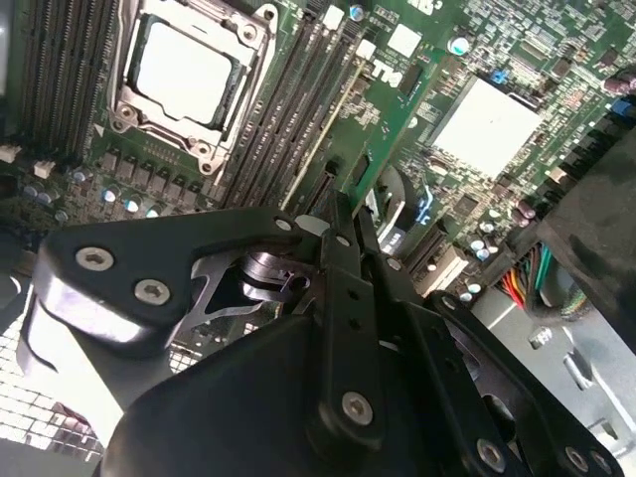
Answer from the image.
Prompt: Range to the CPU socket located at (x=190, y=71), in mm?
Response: Approx. 208 mm

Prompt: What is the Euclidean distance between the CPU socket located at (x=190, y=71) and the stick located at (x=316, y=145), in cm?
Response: Approx. 7.9 cm

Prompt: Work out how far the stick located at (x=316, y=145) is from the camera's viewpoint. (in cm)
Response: Approx. 23.0 cm

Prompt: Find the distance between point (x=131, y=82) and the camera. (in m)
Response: Approx. 0.214 m

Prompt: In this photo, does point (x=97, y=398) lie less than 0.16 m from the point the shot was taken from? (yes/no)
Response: Yes

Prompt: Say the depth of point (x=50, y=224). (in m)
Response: Approx. 0.272 m

